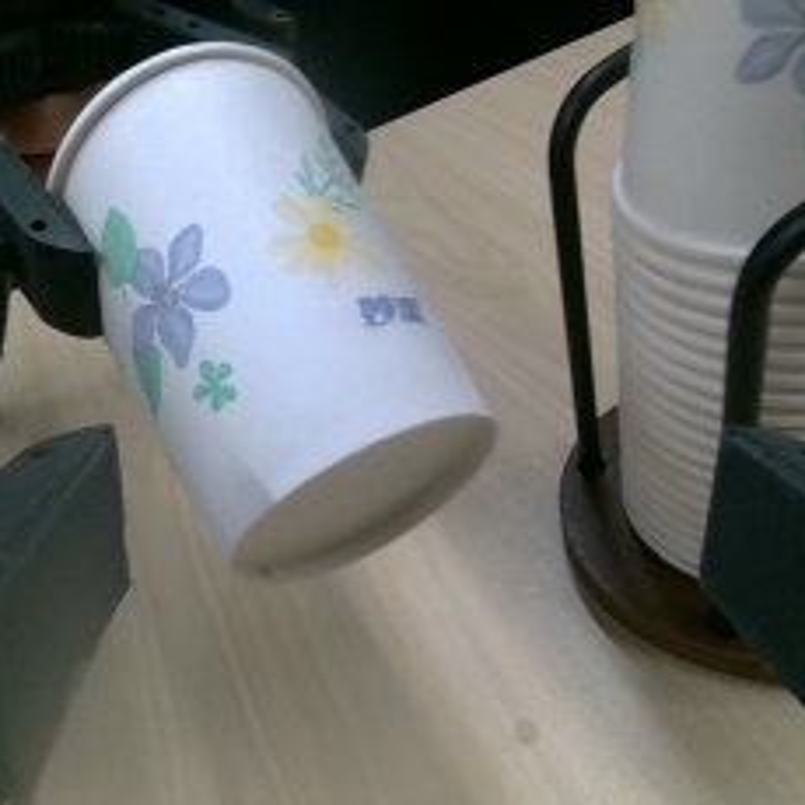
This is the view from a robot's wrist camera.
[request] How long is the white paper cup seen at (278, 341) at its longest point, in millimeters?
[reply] close to 94 millimeters
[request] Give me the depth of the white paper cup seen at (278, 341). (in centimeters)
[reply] The camera is 11 centimeters from the white paper cup seen at (278, 341).
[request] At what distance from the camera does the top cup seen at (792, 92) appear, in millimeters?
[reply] Close to 119 millimeters.
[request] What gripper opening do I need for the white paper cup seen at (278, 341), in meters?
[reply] Roughly 0.05 meters.
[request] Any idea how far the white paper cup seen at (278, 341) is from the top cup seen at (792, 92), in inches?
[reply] It comes to 4 inches.
